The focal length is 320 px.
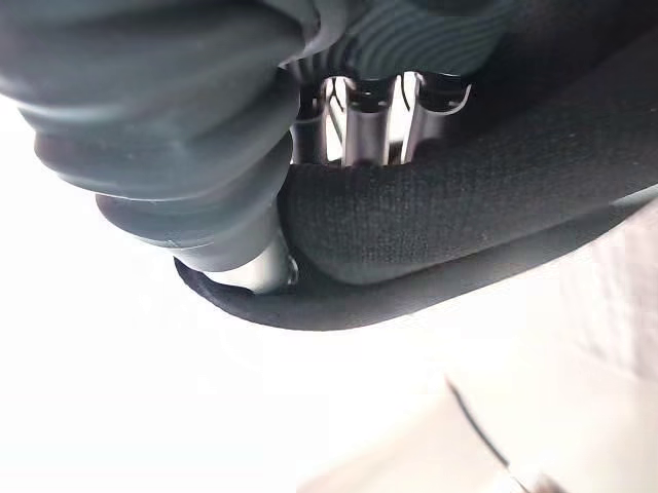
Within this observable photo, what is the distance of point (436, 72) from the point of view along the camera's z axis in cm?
8.1

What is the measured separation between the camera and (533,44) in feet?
0.214

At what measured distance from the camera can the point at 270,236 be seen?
7.6 cm

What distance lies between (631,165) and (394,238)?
0.246 ft

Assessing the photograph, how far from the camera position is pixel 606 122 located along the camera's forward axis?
83 millimetres

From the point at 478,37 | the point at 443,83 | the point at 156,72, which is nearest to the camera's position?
the point at 156,72

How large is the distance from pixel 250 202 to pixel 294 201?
0.58 inches

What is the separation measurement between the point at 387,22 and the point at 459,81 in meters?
0.023

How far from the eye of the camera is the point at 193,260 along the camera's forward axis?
6.9 centimetres

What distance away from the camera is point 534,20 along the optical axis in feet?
0.209

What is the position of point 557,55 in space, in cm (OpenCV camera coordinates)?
(4.8, -4.1, 6.4)

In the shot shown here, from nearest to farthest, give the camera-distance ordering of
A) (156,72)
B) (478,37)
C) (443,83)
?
(156,72) < (478,37) < (443,83)

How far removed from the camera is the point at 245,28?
0.040 metres

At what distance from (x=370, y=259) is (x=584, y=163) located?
47 millimetres

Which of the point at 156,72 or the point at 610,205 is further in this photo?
the point at 610,205

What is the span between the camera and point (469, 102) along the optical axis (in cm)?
8.3

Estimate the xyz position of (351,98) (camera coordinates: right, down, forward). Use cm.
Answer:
(1.4, -6.0, 12.0)

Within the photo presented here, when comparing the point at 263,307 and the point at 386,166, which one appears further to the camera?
the point at 263,307

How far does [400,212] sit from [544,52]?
43 millimetres

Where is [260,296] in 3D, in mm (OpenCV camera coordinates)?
(-15, 10, 90)

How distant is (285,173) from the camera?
7.0 cm

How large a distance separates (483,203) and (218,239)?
0.173 feet

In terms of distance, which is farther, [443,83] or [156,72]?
[443,83]
